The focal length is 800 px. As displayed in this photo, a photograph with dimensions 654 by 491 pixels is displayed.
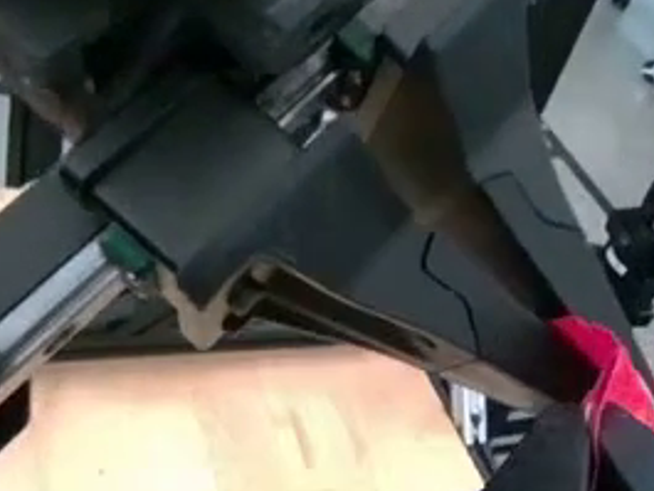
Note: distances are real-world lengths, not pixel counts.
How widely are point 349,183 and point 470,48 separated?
29 mm

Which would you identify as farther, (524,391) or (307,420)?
(307,420)

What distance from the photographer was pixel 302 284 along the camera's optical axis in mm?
129

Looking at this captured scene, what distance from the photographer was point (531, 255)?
130 millimetres

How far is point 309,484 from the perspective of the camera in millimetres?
530

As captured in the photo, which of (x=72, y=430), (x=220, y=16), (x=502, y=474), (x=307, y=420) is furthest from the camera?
(x=307, y=420)

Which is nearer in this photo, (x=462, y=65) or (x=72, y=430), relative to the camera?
(x=462, y=65)

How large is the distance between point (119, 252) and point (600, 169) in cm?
321.8

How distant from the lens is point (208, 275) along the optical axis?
11.0 centimetres

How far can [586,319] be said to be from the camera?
0.428ft

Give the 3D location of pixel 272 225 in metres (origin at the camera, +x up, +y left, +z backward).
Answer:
(0.003, 0.007, -0.113)

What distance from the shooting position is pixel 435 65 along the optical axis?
0.393 ft

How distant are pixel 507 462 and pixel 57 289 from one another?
0.067 m

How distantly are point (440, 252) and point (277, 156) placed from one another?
0.030 metres

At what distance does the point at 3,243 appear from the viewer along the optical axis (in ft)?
0.389

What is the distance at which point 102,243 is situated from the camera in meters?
0.118

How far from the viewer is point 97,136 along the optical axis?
115 millimetres

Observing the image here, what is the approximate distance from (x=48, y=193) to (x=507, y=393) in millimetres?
76

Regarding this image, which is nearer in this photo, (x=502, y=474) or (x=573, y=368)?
(x=502, y=474)

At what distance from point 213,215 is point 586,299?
63 mm

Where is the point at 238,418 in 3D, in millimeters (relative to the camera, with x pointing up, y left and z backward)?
(-118, 58, -562)

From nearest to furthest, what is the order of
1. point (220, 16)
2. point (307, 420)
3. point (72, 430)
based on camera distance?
point (220, 16)
point (72, 430)
point (307, 420)

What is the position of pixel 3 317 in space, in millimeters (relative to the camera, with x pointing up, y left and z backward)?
(-10, 41, -115)
